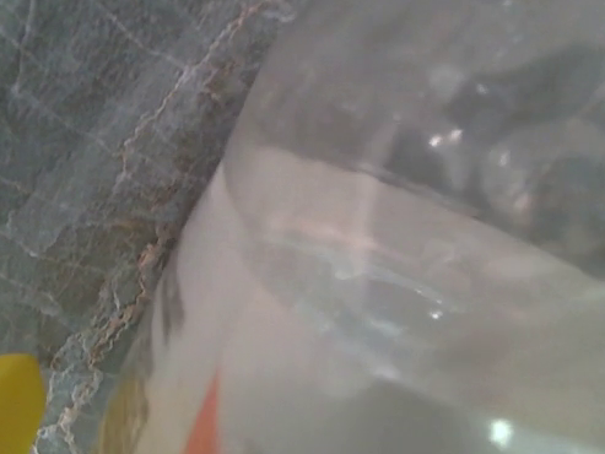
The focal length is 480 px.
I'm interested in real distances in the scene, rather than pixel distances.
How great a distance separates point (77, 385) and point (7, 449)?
0.018 m

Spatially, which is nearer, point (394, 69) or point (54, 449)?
point (394, 69)

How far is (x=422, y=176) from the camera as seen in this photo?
8.5 centimetres

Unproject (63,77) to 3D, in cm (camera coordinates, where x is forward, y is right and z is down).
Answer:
(8.1, -4.2, -2.6)

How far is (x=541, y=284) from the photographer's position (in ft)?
0.283

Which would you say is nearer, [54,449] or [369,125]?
[369,125]

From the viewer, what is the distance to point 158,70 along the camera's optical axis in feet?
0.263

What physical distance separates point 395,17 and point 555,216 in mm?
44

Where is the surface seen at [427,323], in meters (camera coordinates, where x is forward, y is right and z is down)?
(0.085, 0.022, 0.017)

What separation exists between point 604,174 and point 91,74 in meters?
0.090

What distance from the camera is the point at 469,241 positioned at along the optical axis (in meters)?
0.086

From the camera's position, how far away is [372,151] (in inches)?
3.34

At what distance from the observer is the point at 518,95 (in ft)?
0.262

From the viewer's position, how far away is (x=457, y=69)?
79 millimetres

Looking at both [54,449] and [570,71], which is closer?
[570,71]

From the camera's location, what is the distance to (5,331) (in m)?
0.096

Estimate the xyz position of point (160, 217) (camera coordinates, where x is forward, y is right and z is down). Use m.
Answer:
(0.088, -0.026, -0.002)

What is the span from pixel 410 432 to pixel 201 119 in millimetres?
65

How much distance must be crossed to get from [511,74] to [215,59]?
0.161ft

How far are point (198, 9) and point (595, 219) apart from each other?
77mm

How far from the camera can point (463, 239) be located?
86 mm
